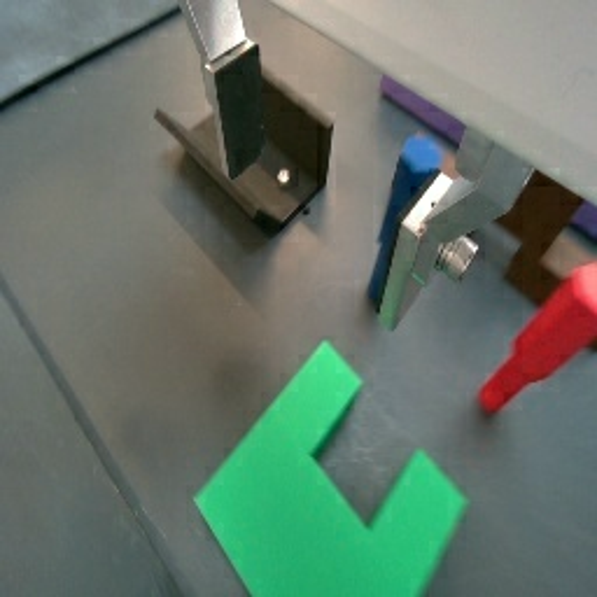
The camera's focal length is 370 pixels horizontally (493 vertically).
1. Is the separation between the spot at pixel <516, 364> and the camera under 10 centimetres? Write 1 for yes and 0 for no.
0
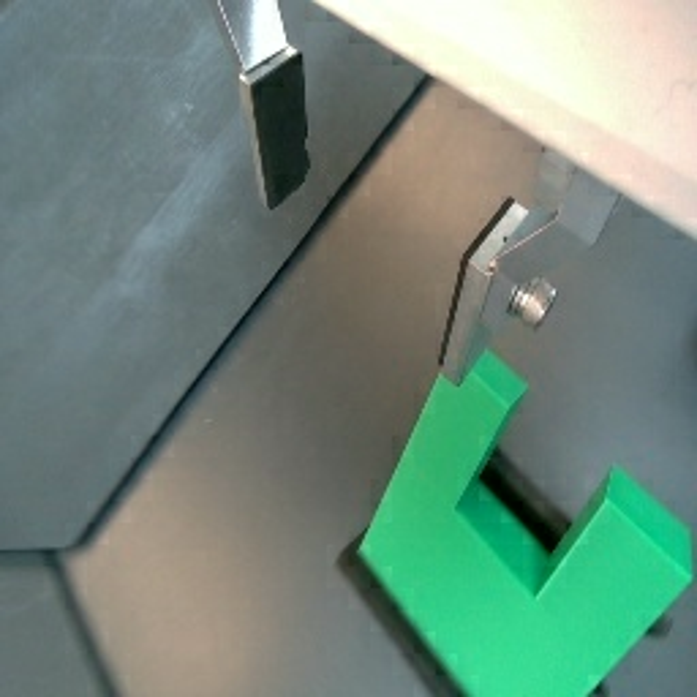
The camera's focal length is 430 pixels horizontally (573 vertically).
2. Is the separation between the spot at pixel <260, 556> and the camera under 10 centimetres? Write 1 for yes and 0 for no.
0
